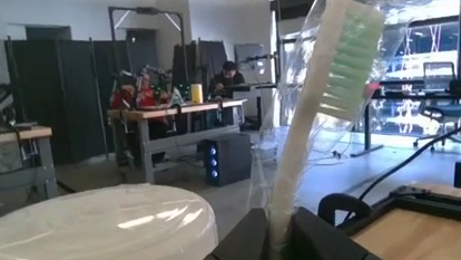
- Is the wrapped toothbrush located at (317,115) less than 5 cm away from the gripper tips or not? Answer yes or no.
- yes
